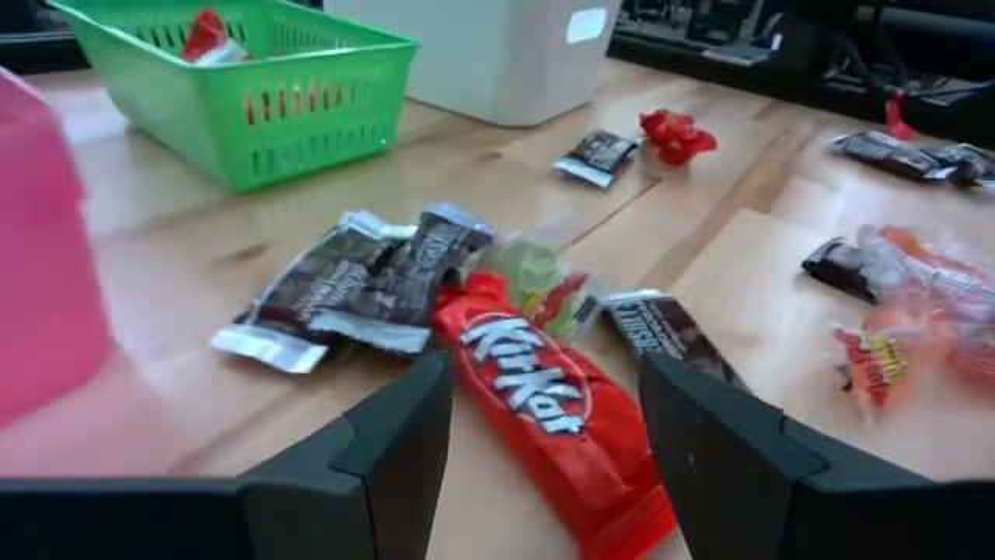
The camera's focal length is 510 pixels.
Ranking the objects by how close they appear to the image's bottom edge, closest first, does the red KitKat bar at 548,395 rank above the dark bars at 366,283? yes
The arm sets a ruler down so it separates the red KitKat bar at 548,395 from the dark bars at 366,283. Which side of the ruler is the dark bars at 366,283 on in the image, left or right? left
